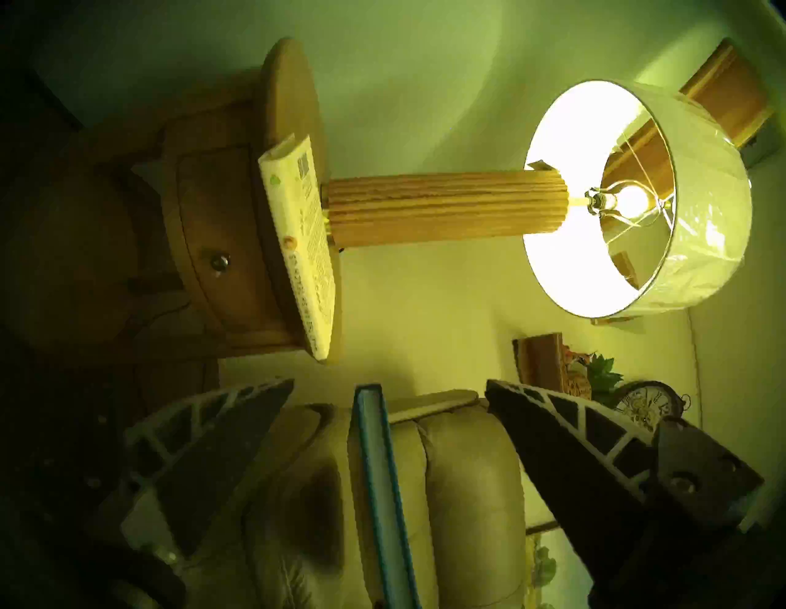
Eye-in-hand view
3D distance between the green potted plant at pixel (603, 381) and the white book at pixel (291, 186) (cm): 141
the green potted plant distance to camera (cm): 115
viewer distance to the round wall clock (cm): 124
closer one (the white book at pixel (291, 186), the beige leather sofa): white book
